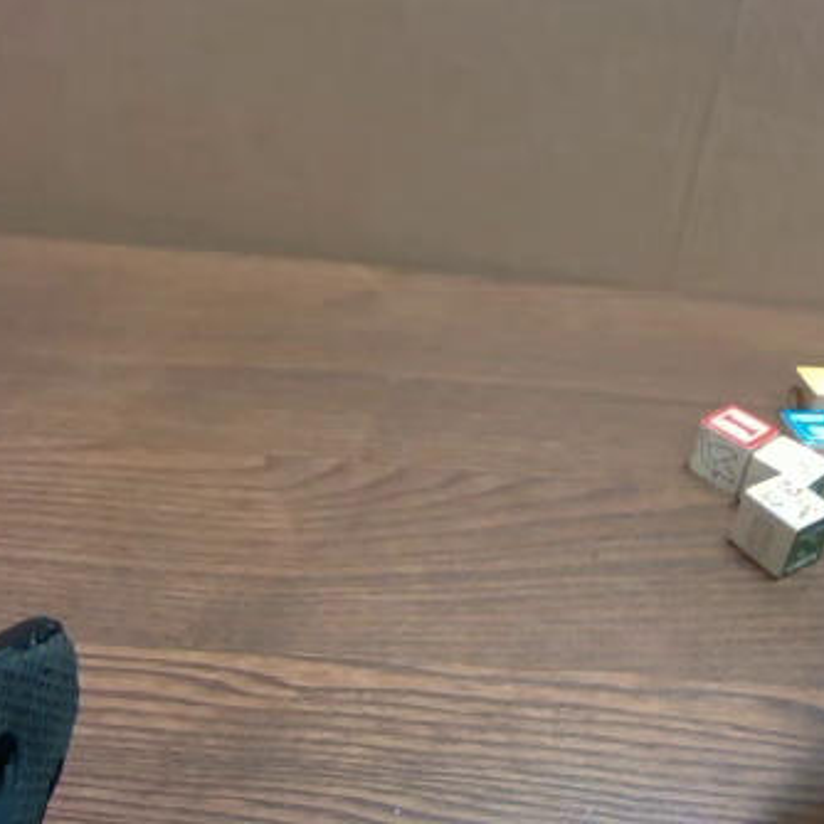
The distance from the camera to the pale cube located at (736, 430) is 40.6 cm.
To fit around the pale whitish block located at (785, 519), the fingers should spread 4.3 cm.
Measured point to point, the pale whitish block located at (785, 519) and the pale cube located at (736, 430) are 6.7 cm apart.
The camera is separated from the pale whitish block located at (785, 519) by 34.8 cm.
